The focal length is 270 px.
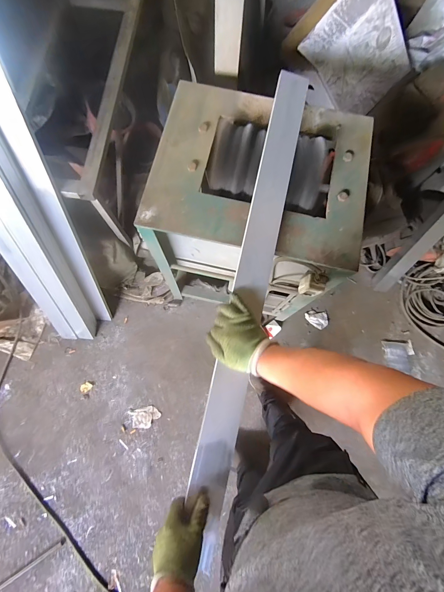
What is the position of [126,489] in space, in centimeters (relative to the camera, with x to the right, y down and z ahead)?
(-44.0, 88.9, 124.9)

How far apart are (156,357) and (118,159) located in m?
0.90

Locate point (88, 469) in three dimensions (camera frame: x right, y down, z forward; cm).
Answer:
(-61.8, 80.3, 125.6)

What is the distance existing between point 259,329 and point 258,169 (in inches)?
16.55

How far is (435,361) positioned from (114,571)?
5.997ft

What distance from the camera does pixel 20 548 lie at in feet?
3.87

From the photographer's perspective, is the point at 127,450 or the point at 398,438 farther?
the point at 127,450

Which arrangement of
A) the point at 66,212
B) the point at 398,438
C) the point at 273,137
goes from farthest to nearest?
the point at 66,212 > the point at 273,137 > the point at 398,438

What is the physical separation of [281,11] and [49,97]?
1.43 metres

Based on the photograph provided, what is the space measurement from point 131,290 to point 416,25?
203.2 centimetres

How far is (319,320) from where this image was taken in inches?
56.77

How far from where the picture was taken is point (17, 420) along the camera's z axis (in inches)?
49.71

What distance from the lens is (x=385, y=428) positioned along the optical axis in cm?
28.8

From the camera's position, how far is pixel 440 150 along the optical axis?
1261 millimetres

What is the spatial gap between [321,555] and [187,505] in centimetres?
40.2

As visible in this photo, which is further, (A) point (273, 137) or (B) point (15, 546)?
(B) point (15, 546)

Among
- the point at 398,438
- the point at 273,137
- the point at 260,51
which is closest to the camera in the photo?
the point at 398,438

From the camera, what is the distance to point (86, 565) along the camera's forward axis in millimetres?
1173

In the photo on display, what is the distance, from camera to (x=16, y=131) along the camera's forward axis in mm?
724

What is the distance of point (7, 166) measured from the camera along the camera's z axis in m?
0.76

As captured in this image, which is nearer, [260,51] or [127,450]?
[127,450]

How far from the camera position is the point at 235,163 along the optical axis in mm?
750

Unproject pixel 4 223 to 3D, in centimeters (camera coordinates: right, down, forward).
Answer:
(-69.3, -23.0, 86.1)
